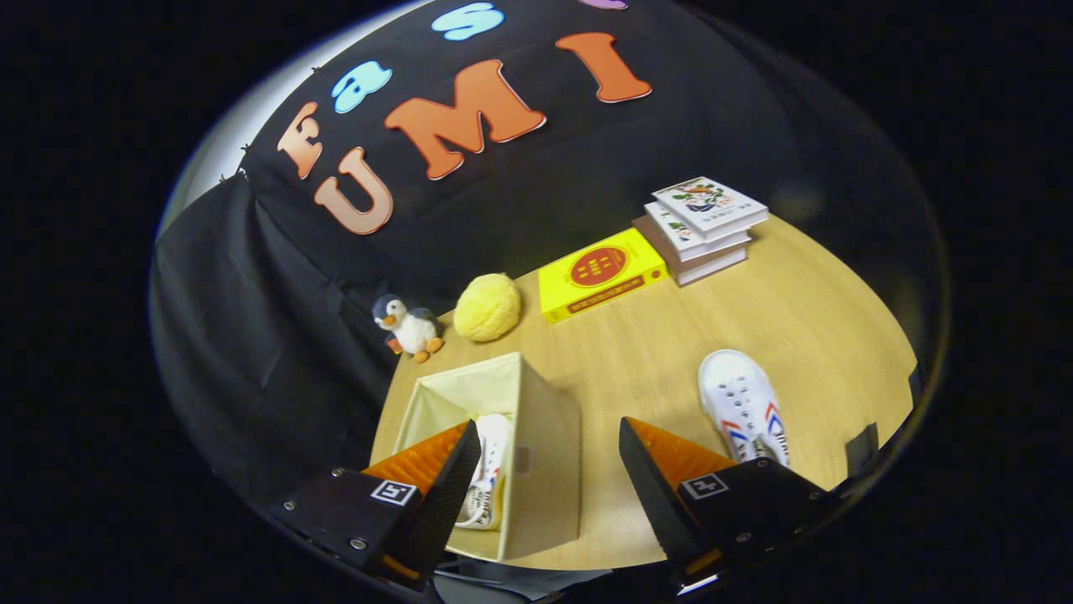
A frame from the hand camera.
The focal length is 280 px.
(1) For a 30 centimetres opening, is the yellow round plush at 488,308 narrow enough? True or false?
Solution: true
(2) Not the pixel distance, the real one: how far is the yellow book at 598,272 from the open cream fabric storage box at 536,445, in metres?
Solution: 0.413 metres
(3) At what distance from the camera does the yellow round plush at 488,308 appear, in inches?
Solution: 22.3 inches
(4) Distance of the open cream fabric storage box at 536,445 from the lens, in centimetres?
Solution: 24.4 centimetres
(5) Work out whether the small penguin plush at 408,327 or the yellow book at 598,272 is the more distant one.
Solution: the small penguin plush
